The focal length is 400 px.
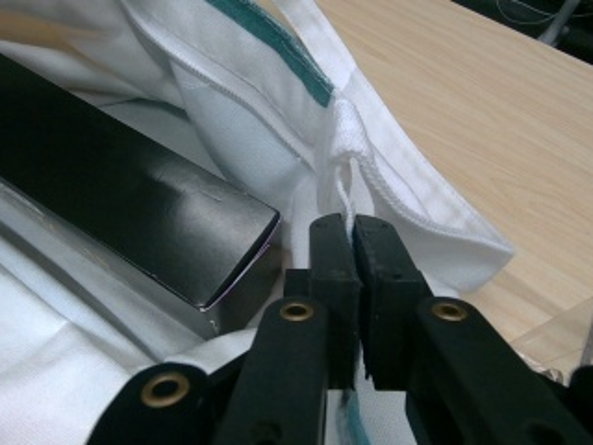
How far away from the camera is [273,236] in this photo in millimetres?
158

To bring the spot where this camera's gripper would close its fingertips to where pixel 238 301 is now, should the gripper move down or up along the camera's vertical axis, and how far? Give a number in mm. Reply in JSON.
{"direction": "down", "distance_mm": 24}

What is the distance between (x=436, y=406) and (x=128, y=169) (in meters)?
0.145

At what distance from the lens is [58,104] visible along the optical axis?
0.182 m

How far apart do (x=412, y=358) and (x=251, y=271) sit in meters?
0.088

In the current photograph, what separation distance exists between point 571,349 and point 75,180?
0.237 m

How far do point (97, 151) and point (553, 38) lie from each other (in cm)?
163.6

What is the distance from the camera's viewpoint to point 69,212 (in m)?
0.154

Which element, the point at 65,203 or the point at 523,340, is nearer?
the point at 65,203

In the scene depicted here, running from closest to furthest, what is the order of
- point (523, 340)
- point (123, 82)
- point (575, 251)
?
1. point (523, 340)
2. point (575, 251)
3. point (123, 82)

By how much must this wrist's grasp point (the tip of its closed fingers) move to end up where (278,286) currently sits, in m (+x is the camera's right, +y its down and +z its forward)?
(-0.022, 0.024, 0.083)

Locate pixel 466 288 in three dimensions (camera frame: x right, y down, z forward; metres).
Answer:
(0.084, 0.032, 0.195)

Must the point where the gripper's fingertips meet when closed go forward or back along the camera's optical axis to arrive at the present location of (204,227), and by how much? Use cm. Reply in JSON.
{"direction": "forward", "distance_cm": 4.1}

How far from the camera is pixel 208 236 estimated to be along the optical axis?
151mm

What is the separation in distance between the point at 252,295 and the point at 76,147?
0.096 m

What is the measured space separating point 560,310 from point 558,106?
16.4 cm

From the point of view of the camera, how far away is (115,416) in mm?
54

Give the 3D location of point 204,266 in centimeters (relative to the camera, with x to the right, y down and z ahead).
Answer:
(-3.2, 1.5, 14.5)

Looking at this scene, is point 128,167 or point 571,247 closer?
point 128,167

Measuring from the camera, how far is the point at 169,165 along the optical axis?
16.7 cm

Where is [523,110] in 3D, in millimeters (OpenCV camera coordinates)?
(163, -80, 281)

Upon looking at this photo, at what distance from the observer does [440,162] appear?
9.88 inches

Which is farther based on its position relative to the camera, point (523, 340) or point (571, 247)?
point (571, 247)

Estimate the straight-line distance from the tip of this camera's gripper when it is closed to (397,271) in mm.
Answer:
36

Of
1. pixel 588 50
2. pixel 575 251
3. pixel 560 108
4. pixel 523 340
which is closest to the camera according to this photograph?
pixel 523 340

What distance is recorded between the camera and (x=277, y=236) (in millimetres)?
162

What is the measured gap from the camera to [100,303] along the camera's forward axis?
0.620ft
